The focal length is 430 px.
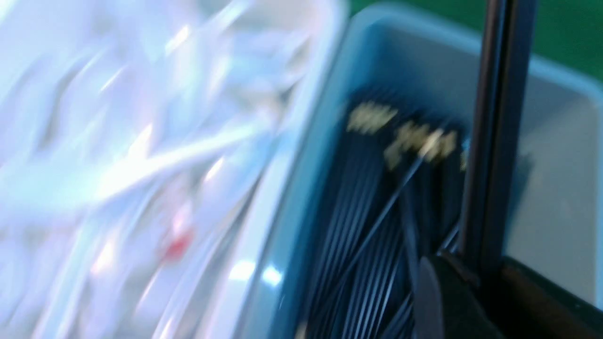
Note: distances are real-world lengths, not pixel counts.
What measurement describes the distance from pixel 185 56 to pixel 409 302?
245 millimetres

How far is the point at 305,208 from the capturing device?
0.984 ft

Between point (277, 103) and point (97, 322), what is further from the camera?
point (277, 103)

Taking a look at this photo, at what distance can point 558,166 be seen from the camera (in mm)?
348

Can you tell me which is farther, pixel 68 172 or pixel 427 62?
pixel 427 62

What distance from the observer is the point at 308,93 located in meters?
0.317

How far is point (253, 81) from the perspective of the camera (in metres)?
0.320

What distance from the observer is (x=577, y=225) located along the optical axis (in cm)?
31.2

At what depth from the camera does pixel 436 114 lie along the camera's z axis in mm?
394

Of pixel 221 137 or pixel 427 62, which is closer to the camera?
pixel 221 137

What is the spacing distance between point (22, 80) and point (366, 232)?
0.274 metres

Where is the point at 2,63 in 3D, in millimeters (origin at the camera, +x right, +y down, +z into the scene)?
(-214, -79, 296)

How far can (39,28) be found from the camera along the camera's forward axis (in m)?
0.311

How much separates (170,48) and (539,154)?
313mm

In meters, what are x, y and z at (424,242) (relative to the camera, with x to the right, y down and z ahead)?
(0.092, 0.052, 0.343)

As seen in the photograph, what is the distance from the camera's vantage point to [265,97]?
0.314 metres

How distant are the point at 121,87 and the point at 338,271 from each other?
0.204 m

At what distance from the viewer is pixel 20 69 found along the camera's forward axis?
0.983ft

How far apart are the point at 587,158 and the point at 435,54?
0.457 ft

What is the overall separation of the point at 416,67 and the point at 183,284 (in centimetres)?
25.2

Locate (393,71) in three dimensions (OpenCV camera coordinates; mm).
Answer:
(72, -93, 375)
